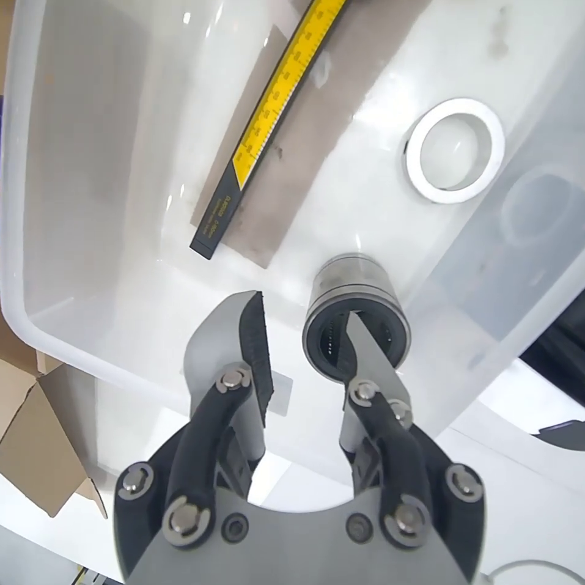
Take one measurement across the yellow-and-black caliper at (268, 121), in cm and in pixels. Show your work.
True span ≈ 1.6 cm
Opposite edges: (252, 113), (279, 127)
Span in pixels = √((279 - 252)² + (127 - 113)²) = 30 px
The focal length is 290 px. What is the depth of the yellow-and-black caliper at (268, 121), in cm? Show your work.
Depth = focal length × true span / span in pixels = 290 × 1.6 / 30 = 15.5 cm
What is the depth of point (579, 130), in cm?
12.1
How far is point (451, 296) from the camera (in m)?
0.17
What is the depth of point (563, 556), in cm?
142.8
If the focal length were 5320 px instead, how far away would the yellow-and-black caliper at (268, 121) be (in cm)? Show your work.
Depth = focal length × true span / span in pixels = 5320 × 1.6 / 30 = 283.7 cm
